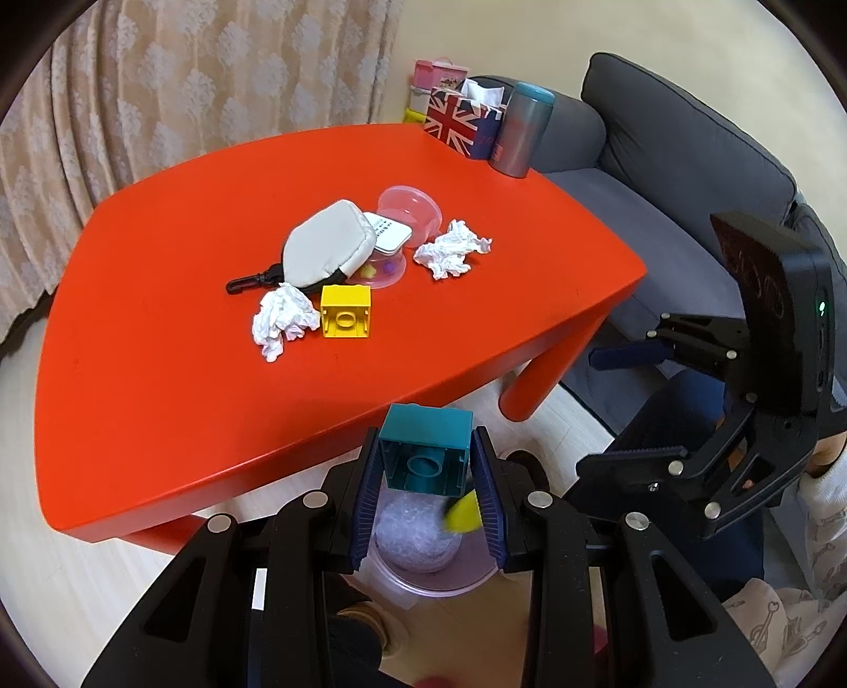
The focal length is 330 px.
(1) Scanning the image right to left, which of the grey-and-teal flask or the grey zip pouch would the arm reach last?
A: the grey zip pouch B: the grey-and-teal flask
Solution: A: the grey zip pouch
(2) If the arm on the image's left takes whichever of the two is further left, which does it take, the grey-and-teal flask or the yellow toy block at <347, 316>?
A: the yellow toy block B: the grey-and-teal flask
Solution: A: the yellow toy block
